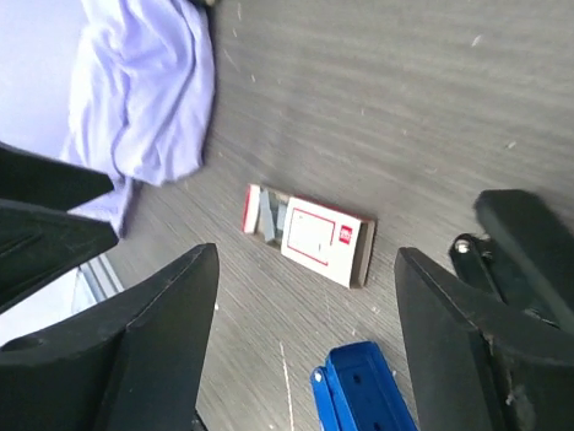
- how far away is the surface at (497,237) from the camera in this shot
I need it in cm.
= 17.3
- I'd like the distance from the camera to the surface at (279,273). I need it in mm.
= 342
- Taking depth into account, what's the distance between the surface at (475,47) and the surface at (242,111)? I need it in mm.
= 209
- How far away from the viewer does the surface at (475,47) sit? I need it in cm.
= 22.1
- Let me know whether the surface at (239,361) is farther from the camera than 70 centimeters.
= No.
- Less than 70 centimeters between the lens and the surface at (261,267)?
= Yes.
